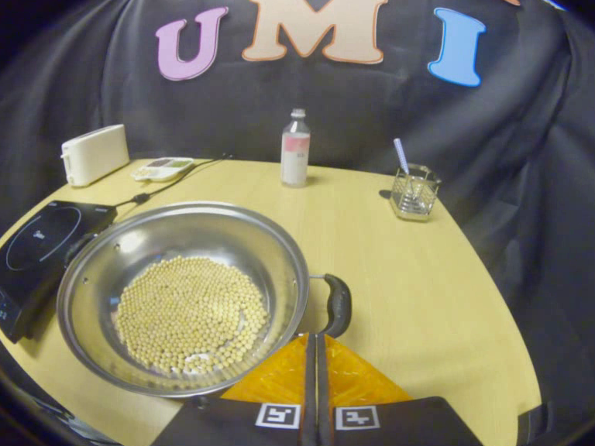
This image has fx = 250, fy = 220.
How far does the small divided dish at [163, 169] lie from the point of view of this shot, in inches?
24.4
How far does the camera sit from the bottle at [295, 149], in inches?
20.7
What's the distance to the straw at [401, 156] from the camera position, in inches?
19.3
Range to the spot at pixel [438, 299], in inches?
11.1
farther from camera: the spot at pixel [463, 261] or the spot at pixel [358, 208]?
spot at pixel [358, 208]
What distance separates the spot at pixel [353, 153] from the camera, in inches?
27.2
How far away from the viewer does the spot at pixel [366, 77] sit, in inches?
21.0
